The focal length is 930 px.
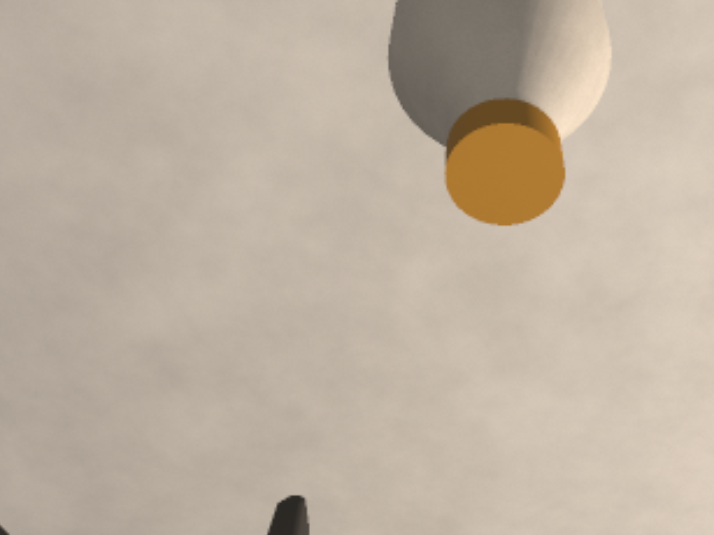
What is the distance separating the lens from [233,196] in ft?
1.659

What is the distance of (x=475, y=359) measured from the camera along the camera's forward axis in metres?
0.561

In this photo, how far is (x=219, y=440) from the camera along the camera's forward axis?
24.64 inches

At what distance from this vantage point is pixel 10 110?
0.488 m

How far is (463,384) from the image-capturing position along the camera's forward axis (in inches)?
22.62

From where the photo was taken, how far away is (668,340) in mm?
537

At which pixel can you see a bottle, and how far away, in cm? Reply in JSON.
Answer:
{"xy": [498, 24], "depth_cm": 24.9}

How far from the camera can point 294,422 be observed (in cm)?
60.9

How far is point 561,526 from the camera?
25.58 inches
